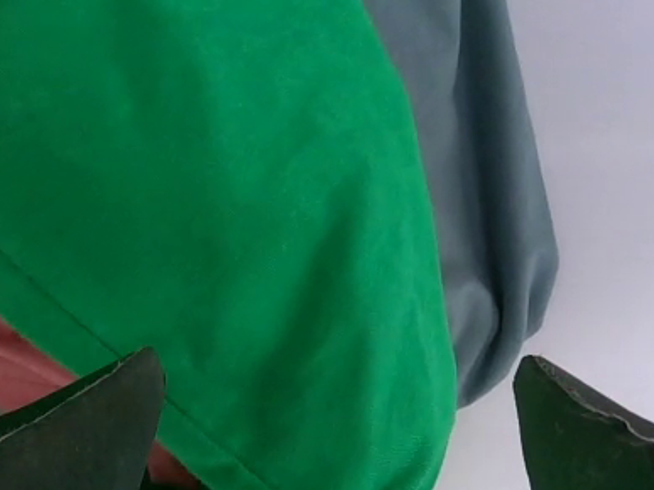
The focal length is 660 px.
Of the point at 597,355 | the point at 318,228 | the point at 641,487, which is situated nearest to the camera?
the point at 641,487

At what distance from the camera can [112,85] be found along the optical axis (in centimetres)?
15.9

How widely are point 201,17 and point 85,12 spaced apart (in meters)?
0.026

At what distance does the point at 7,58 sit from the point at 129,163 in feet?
0.109

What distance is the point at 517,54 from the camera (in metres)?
0.393

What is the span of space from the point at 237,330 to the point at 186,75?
0.064 m

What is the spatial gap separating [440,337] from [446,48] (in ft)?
0.646

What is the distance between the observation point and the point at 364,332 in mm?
183

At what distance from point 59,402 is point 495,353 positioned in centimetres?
32.7

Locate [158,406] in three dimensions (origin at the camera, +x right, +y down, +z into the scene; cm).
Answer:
(-3.9, 3.7, 15.2)

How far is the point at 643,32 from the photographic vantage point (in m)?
0.368

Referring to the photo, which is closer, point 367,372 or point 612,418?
point 612,418

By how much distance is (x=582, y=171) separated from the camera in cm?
39.7

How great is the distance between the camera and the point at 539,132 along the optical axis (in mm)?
400

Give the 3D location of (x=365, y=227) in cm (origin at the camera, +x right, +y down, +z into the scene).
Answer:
(1.1, -0.5, 18.7)

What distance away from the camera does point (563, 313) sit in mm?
423

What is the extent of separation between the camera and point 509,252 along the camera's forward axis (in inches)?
14.99

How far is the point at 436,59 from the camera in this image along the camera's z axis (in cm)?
36.0

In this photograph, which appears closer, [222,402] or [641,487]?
[641,487]

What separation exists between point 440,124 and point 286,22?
0.203 meters

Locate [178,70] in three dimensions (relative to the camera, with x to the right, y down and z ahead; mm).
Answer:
(-35, -41, 163)

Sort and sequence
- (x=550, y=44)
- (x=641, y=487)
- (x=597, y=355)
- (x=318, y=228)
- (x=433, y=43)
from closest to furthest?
(x=641, y=487) → (x=318, y=228) → (x=433, y=43) → (x=550, y=44) → (x=597, y=355)

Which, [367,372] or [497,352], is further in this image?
[497,352]
